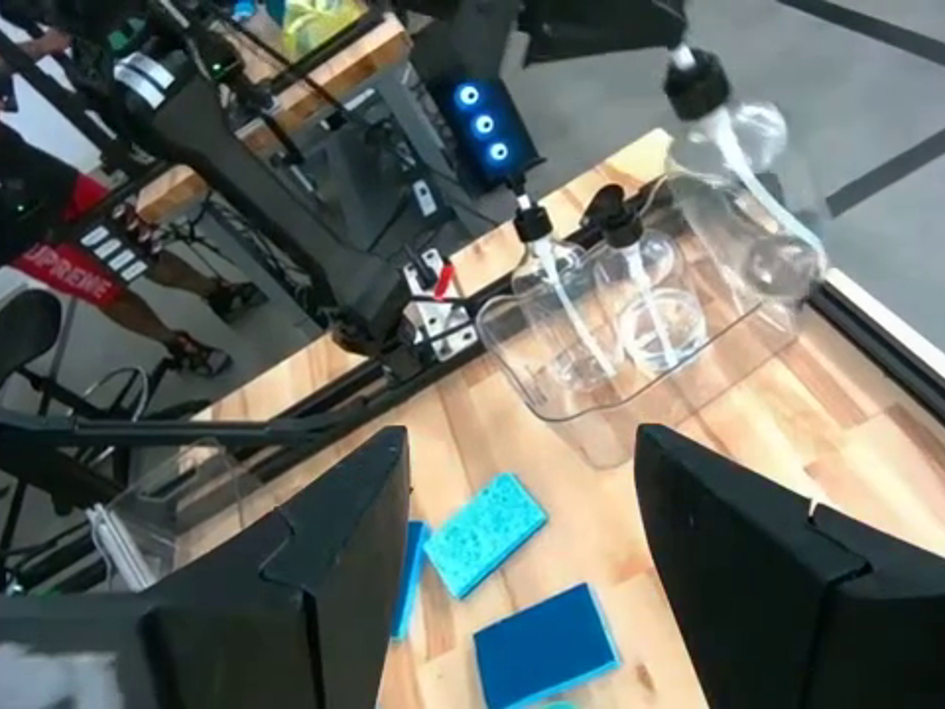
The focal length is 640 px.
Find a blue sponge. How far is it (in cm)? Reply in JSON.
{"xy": [499, 520], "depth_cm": 56.4}
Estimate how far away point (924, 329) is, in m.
1.356
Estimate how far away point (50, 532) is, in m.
2.430
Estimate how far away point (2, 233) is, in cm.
172.1
